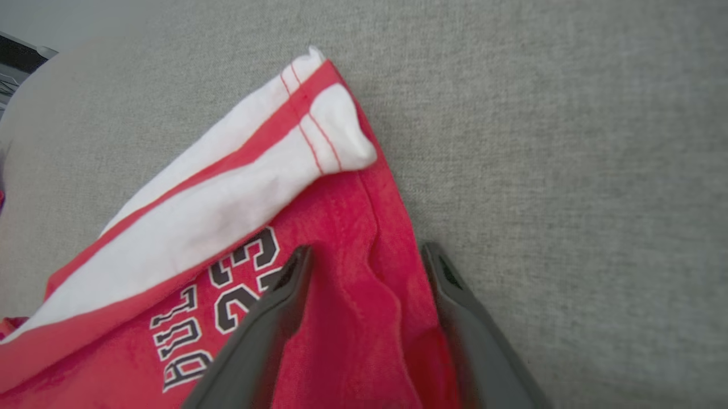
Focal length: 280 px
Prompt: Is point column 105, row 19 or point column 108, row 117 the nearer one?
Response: point column 108, row 117

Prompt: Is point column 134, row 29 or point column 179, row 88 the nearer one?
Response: point column 179, row 88

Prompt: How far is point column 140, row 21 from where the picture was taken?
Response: 5.7 inches

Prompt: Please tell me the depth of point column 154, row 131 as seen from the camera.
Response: 5.0 inches

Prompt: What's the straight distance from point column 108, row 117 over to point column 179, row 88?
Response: 2.2 inches

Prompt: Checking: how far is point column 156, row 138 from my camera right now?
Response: 5.0 inches

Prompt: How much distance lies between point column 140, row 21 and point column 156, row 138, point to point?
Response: 3.0 inches

